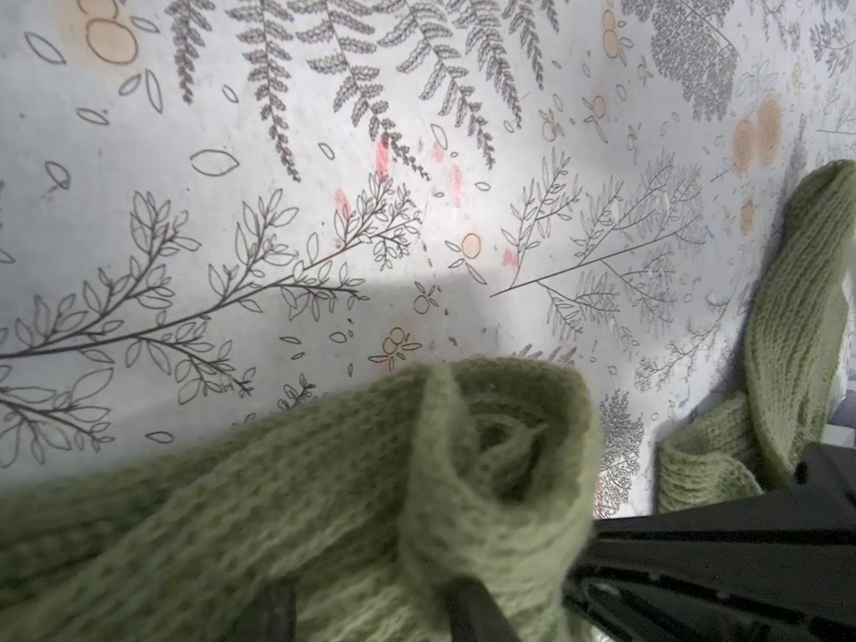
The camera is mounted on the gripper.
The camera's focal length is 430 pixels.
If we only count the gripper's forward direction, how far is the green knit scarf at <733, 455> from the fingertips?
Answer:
0.135 m along the approach axis.
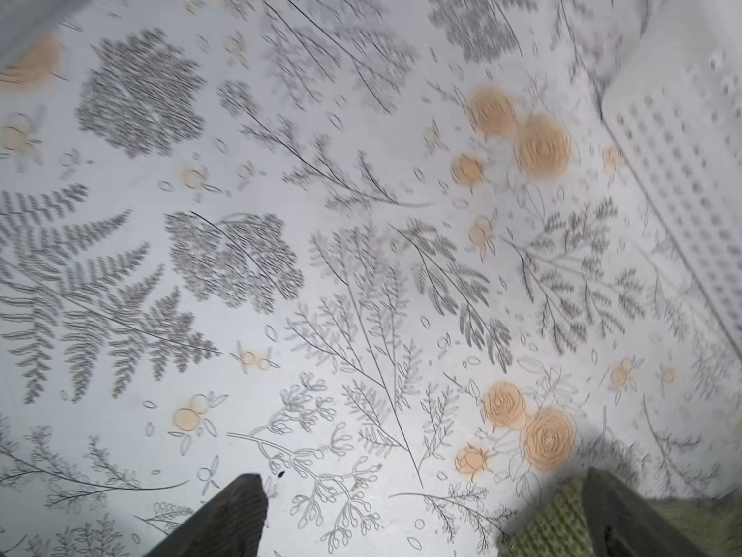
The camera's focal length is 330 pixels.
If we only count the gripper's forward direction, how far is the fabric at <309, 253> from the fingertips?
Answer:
0.121 m along the approach axis.
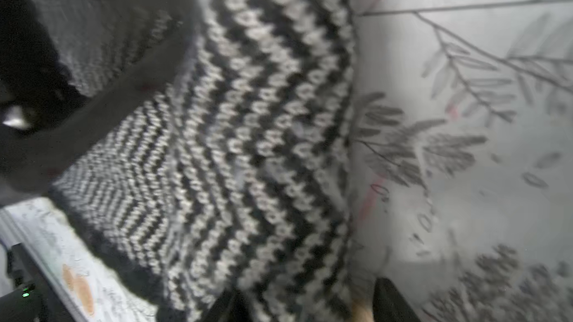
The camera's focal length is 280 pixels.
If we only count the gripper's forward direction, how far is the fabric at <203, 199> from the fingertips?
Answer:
0.007 m along the approach axis.
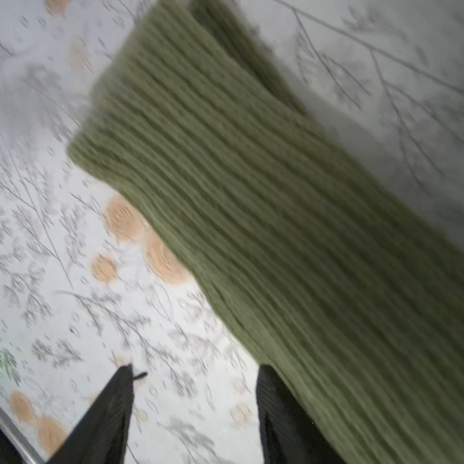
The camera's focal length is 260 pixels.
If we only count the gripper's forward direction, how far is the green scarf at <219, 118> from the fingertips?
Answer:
0.080 m along the approach axis.
